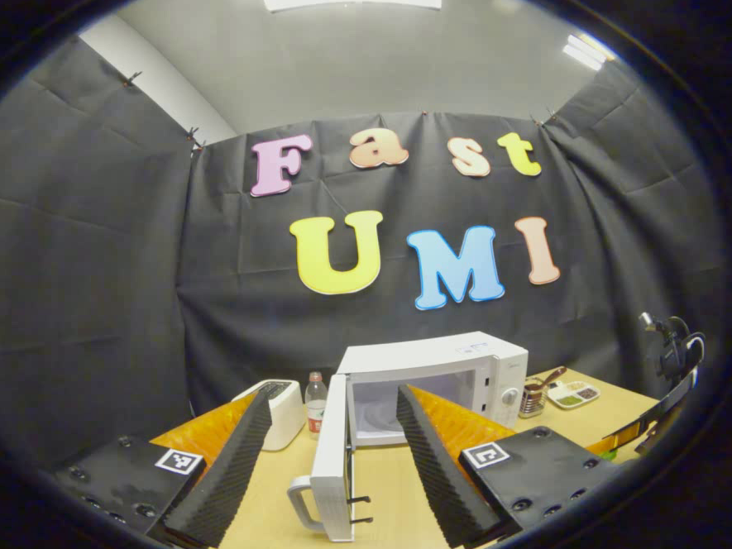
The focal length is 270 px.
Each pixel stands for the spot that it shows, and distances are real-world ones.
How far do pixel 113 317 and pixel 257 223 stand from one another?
69.7cm

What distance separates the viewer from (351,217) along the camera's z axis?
0.985 meters

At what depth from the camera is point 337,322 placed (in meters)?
0.921

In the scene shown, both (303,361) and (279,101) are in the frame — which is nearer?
(303,361)

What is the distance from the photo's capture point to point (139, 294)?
67.3cm

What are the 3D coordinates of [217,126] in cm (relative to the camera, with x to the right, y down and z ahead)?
(-140.1, -167.9, 191.5)

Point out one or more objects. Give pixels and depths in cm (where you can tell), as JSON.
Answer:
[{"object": "white toaster", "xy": [284, 409], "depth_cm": 58.9}, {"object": "wooden table", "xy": [396, 483]}, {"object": "white microwave", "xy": [454, 368], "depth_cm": 51.5}, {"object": "water bottle", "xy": [317, 399]}]

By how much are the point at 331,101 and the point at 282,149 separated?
60.70 inches

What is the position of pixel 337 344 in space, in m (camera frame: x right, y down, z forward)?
(-0.096, 0.284, 0.910)

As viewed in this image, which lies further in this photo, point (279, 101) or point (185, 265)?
point (279, 101)

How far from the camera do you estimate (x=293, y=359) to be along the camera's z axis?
89.9cm

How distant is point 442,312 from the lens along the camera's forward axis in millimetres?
924

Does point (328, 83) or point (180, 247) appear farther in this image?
point (328, 83)

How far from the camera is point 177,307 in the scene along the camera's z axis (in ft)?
2.865

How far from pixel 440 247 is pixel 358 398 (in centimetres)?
67.1

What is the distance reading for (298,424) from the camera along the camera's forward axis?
0.650 m

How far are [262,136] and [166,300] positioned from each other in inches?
39.83

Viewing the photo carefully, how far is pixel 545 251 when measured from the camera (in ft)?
3.111
